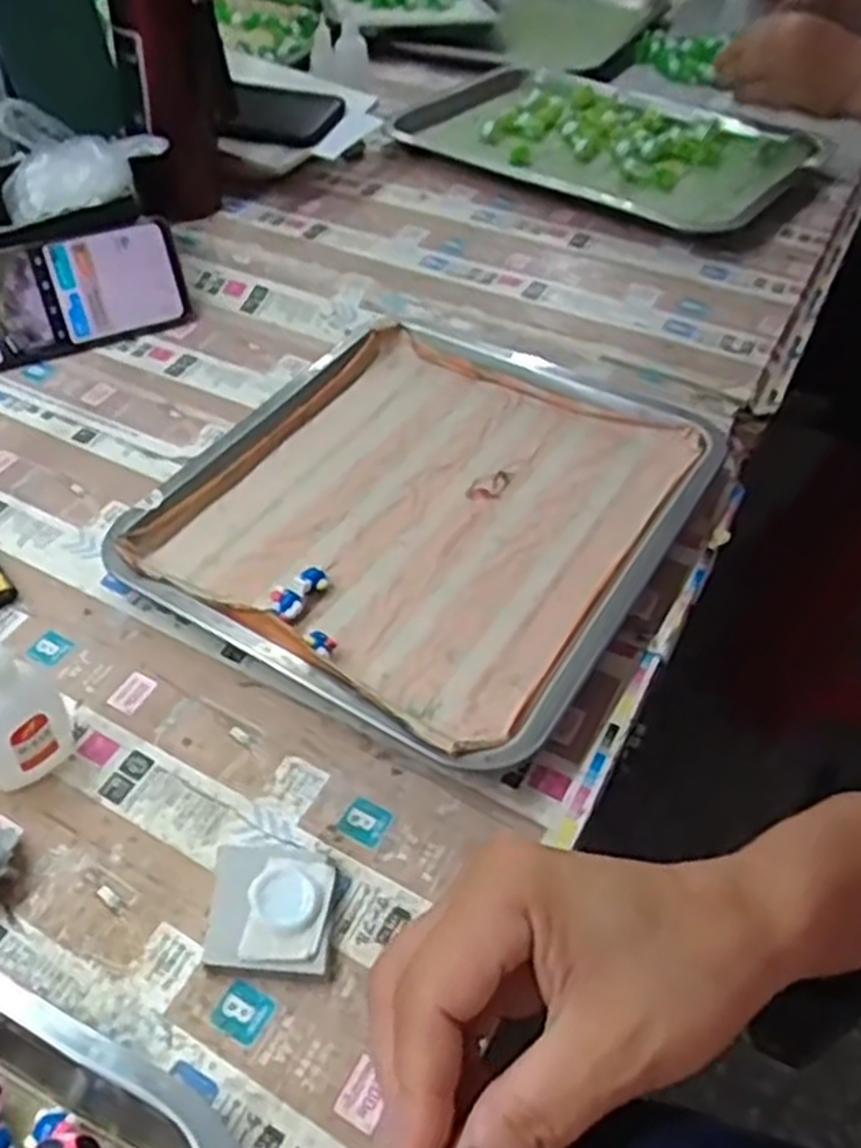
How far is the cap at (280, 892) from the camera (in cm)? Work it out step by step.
Edges: (247, 896), (322, 896)
Physical size ≈ 3.0 cm
Apparent size = 322 − 247 = 75 px
Focal length ≈ 930 px
Distance from the camera = focal length × physical size ÷ apparent size = 930 × 3.0 ÷ 75 = 37.2 cm
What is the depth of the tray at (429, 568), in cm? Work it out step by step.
Edges: (130, 509), (536, 753)
Physical size ≈ 28.1 cm
Apparent size = √((536 − 130)² + (753 − 509)²) = 474 px
Distance from the camera = focal length × physical size ÷ apparent size = 930 × 28.1 ÷ 474 = 55.1 cm
